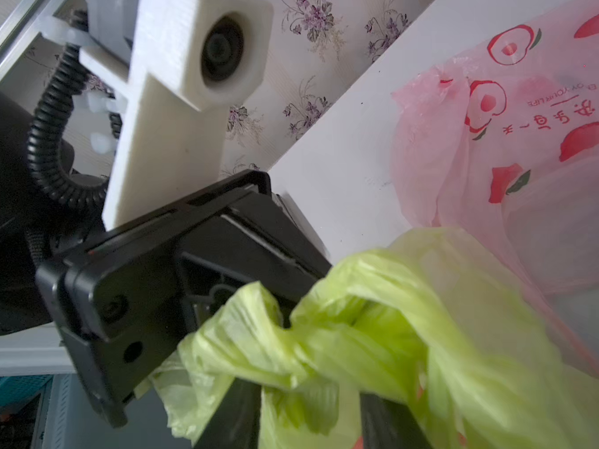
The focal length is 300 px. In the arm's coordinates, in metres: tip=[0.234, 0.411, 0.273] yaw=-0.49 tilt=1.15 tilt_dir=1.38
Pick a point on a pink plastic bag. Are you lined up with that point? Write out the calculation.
Pink plastic bag: pixel (562, 147)
Spot straight below the gripper: (460, 404)
Gap right in the picture ~ 0.160 m
Gap up in the picture ~ 0.218 m
Picture right, in the arm's axes = (cos(yaw), sin(yaw)) = (cos(-0.49), sin(-0.49)) = (0.882, -0.471)
Picture up, in the arm's axes = (-sin(yaw), cos(yaw)) = (0.471, 0.882)
Move = gap right * picture right + gap up * picture up = 0.160 * (0.882, -0.471) + 0.218 * (0.471, 0.882) = (0.244, 0.117) m
Goal = tip + move = (0.234, 0.411) + (0.244, 0.117) = (0.478, 0.528) m
Length of the move = sqrt(0.244**2 + 0.117**2) = 0.271 m
Lined up (within 0.02 m)? 0.271 >= 0.02, so no
